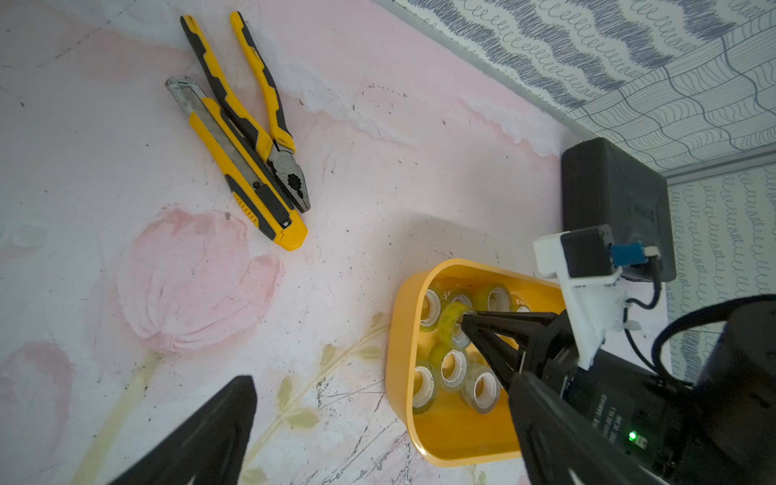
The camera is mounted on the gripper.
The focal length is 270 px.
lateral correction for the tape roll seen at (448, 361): 0.075 m to the right.
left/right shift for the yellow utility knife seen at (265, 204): 0.099 m to the left.
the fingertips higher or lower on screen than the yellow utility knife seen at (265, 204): Lower.
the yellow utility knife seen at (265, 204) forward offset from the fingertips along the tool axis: 0.154 m.
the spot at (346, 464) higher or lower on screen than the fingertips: Lower.
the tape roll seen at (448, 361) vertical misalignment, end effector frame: 0.172 m down.
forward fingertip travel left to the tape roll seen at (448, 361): 0.155 m.
